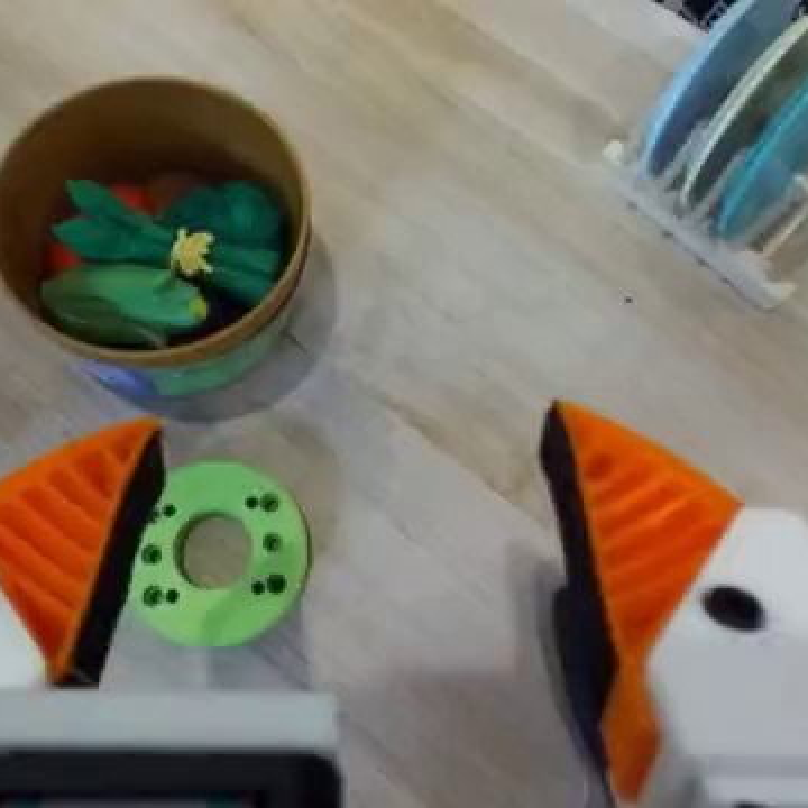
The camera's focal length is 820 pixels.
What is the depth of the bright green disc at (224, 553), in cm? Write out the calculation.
True size ≈ 8.6 cm
Edges: (194, 646), (253, 469)
Size in pixels = √((253 - 194)² + (646 - 469)²) = 187 px
Distance = focal length · true size / size in pixels = 820 · 8.6 / 187 = 37.7 cm
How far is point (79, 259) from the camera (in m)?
0.382
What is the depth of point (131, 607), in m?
0.399
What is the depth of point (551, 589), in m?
0.404
